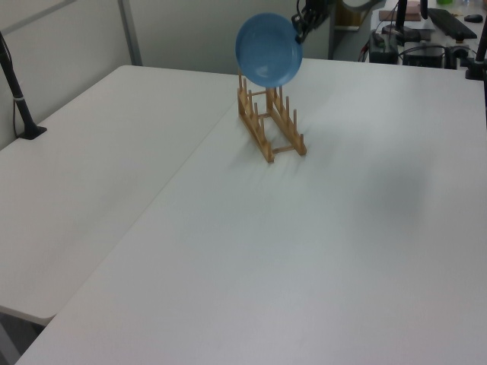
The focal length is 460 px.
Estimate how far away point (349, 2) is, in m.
0.999
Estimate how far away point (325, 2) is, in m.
1.147
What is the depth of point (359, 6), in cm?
99.9
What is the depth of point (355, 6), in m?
1.001
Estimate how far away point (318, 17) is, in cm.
122.0
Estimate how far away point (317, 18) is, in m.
1.224
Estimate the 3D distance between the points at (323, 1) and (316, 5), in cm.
2.0
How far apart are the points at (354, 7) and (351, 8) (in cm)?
1.1
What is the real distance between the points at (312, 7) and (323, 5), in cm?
2.8
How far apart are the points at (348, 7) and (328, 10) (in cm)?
16.3
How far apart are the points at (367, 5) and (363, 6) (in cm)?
1.0
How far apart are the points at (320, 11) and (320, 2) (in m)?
0.024
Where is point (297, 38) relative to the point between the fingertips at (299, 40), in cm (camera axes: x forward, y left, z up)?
-1.7, 0.8, 0.1
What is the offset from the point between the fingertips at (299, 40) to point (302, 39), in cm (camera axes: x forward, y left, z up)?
-2.0, -0.6, -0.2
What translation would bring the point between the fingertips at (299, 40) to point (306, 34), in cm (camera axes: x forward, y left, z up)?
-2.7, -1.6, 0.8
